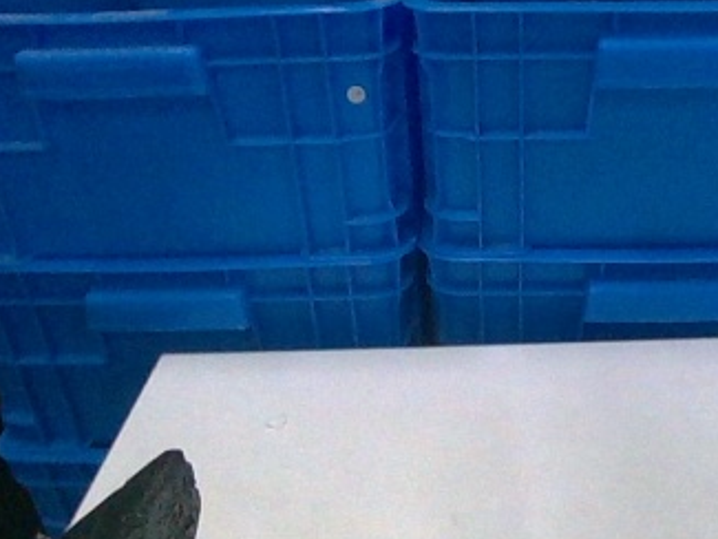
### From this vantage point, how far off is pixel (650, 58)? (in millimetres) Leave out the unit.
471

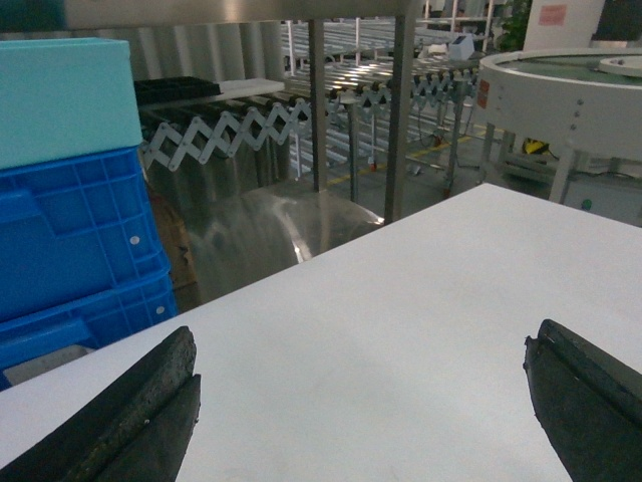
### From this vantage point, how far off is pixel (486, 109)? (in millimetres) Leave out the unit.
1831

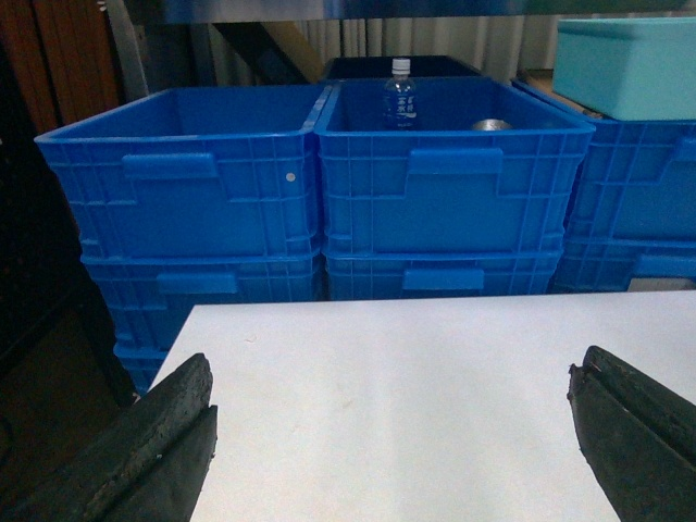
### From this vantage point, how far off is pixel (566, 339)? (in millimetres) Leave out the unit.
499

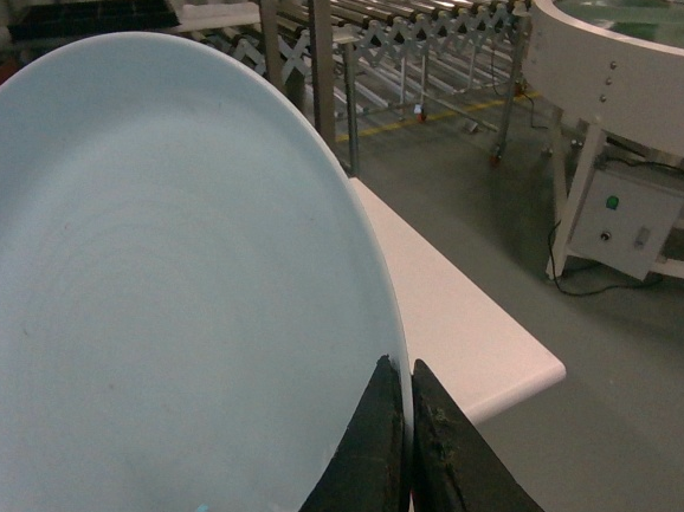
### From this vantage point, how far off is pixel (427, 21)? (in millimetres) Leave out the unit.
1840

